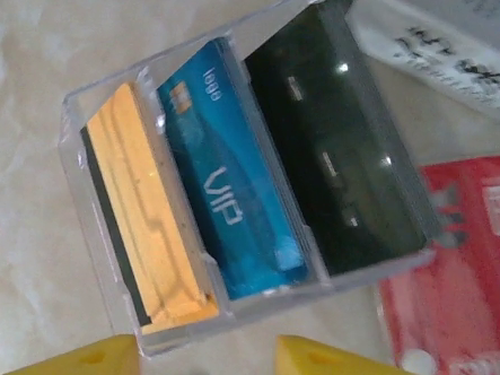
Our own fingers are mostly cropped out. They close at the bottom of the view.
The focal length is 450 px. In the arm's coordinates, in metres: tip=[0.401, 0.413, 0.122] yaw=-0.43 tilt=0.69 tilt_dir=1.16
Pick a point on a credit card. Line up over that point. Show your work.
Credit card: at (246, 230)
Spot straight below the gripper: (209, 335)
Gap right in the image: about 0.013 m
Gap up in the image: about 0.036 m
Image right, in the arm's axes = (cos(yaw), sin(yaw)) = (cos(-0.43), sin(-0.43)) = (0.909, -0.417)
Image up, in the arm's axes = (-sin(yaw), cos(yaw)) = (0.417, 0.909)
Move = gap right * image right + gap up * image up = 0.013 * (0.909, -0.417) + 0.036 * (0.417, 0.909) = (0.027, 0.027) m
New position = tip + move = (0.401, 0.413) + (0.027, 0.027) = (0.428, 0.440) m
Distance to move = sqrt(0.027^2 + 0.027^2) = 0.038 m
Lined up to begin with (within 0.02 m)? 0.038 >= 0.02, so no
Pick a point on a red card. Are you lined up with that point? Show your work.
Red card: at (472, 317)
Spot straight below the gripper: (209, 335)
Gap right in the image: about 0.112 m
Gap up in the image: about 0.004 m
Image right, in the arm's axes = (cos(yaw), sin(yaw)) = (cos(-0.43), sin(-0.43)) = (0.909, -0.417)
Image up, in the arm's axes = (-sin(yaw), cos(yaw)) = (0.417, 0.909)
Move = gap right * image right + gap up * image up = 0.112 * (0.909, -0.417) + 0.004 * (0.417, 0.909) = (0.103, -0.043) m
New position = tip + move = (0.401, 0.413) + (0.103, -0.043) = (0.504, 0.370) m
Distance to move = sqrt(0.103^2 + (-0.043)^2) = 0.112 m
Lined up (within 0.02 m)? 0.112 >= 0.02, so no
